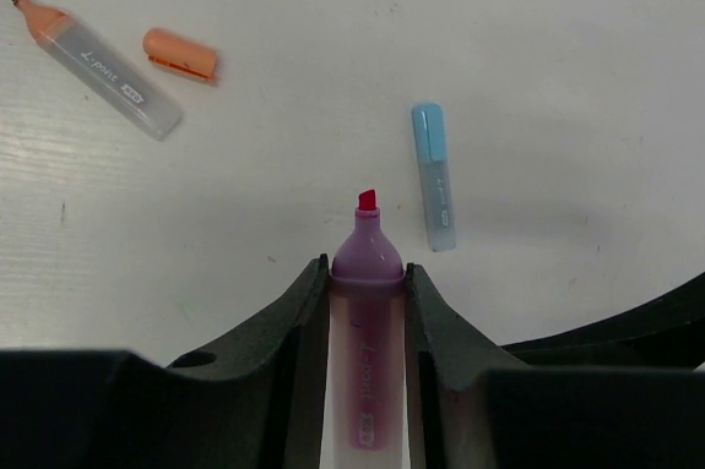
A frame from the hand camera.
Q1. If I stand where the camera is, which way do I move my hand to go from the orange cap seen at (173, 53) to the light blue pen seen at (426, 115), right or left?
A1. Right.

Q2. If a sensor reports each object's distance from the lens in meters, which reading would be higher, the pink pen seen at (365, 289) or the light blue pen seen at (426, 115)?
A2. The light blue pen.

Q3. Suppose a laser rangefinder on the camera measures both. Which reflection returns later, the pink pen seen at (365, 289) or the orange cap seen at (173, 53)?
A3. The orange cap.

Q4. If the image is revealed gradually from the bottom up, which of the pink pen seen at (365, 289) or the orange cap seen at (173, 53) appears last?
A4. The orange cap.

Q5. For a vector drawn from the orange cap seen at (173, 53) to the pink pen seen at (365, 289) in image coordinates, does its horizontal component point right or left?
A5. Right.

